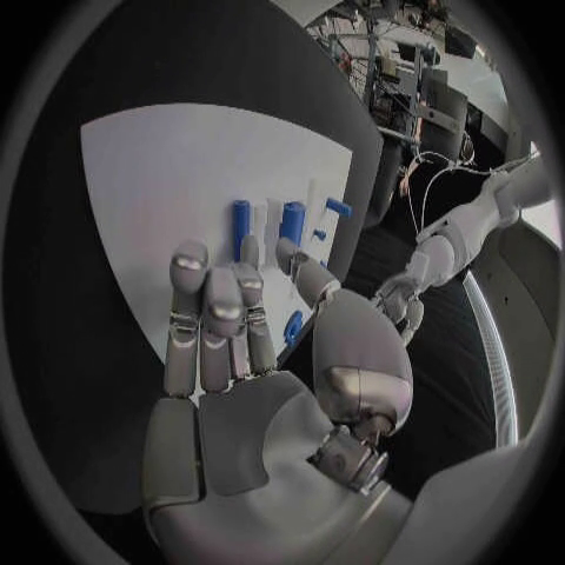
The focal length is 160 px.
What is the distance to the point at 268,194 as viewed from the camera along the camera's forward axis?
5.79 inches

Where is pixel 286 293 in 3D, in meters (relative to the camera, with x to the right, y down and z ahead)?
(0.015, 0.016, 0.264)

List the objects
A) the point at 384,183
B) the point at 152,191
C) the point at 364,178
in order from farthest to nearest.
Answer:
the point at 384,183, the point at 364,178, the point at 152,191

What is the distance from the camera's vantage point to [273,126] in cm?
11.5

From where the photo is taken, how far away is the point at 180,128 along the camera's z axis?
6.8 centimetres

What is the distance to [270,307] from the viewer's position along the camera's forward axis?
0.780 ft

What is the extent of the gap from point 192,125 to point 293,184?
4.68 inches

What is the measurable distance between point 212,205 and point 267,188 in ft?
0.190

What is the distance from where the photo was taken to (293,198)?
17.6 centimetres

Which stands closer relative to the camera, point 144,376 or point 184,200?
point 184,200

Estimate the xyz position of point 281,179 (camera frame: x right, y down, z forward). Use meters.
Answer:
(0.004, -0.084, 0.150)

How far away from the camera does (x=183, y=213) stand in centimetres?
9.4

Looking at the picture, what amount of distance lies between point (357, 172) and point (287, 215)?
30.4cm

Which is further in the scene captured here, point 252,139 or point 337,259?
point 337,259

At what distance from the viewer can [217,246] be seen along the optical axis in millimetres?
128

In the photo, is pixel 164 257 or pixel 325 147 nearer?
pixel 164 257

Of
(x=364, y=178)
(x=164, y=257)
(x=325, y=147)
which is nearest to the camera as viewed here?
(x=164, y=257)

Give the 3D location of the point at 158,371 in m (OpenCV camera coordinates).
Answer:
(-0.123, 0.074, 0.125)

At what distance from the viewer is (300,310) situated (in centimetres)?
36.3

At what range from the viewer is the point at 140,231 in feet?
0.245

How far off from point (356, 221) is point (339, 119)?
14.37 inches

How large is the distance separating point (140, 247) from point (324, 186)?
0.235 m
